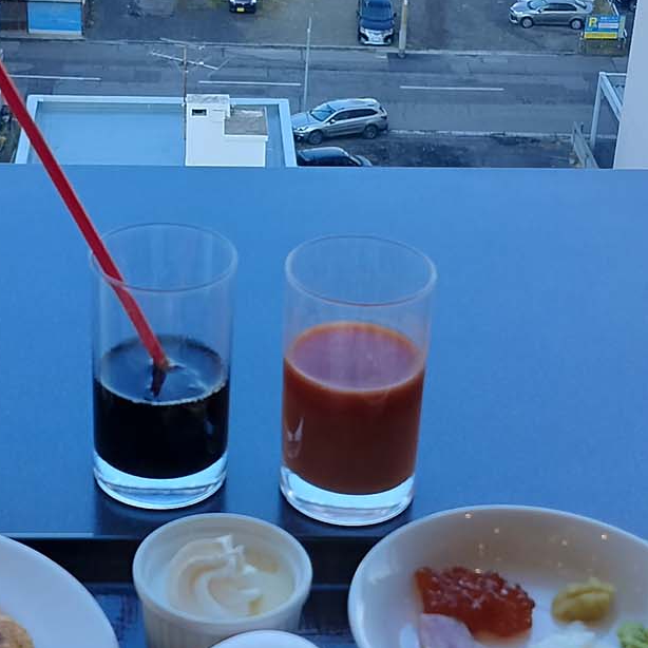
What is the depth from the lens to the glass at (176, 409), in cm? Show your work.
Edge pixels: (169, 224), (155, 510)
Real span across the line of sight: about 12.3 cm
Span in pixels = sqrt((169 - 155)^2 + (510 - 224)^2) = 286 px
Focal length: about 1760 px
Distance from the camera = focal length * real span / span in pixels = 1760 * 12.3 / 286 = 75.7 cm
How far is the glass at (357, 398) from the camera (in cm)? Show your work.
Edge pixels: (359, 234), (350, 527)
Real span across the line of sight: about 12.2 cm
Span in pixels = sqrt((359 - 350)^2 + (527 - 234)^2) = 293 px
Distance from the camera = focal length * real span / span in pixels = 1760 * 12.2 / 293 = 73.3 cm
